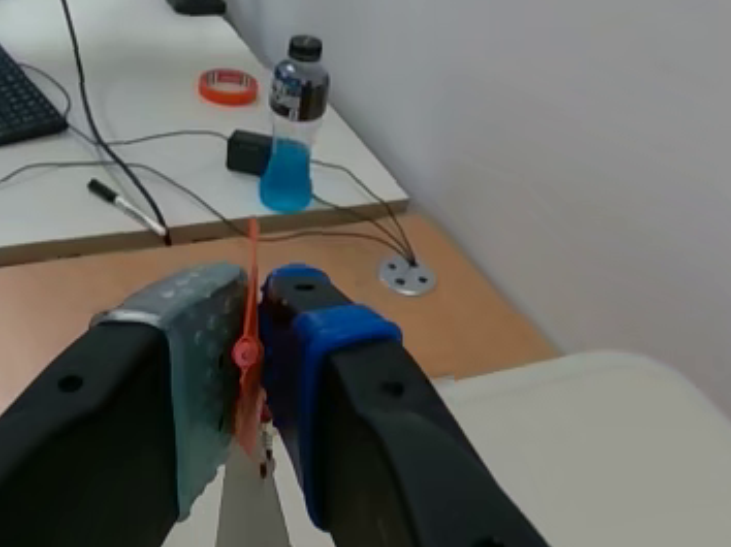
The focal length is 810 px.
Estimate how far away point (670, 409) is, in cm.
56.3
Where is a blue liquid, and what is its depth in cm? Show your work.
Position in the image: (288, 182)
Edges: (285, 141), (285, 211)
Size in the image = 211 - 141 = 70 px
True size ~ 9.1 cm
Depth = focal length * true size / size in the image = 810 * 9.1 / 70 = 105.3 cm
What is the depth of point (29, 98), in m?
1.130
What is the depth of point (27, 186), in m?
0.994
